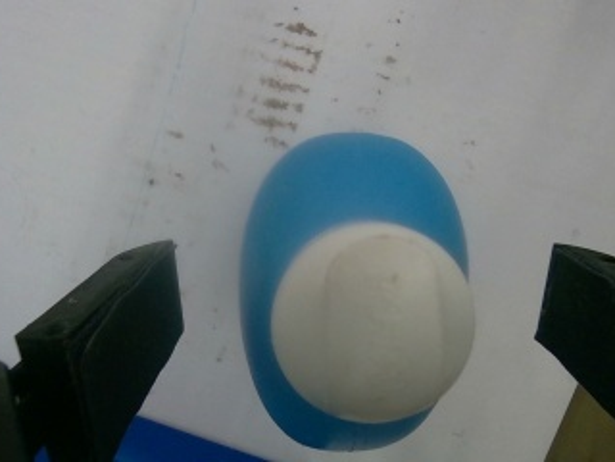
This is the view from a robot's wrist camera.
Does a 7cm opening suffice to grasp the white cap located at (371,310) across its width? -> Yes.
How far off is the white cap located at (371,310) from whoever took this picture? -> 5.7cm.
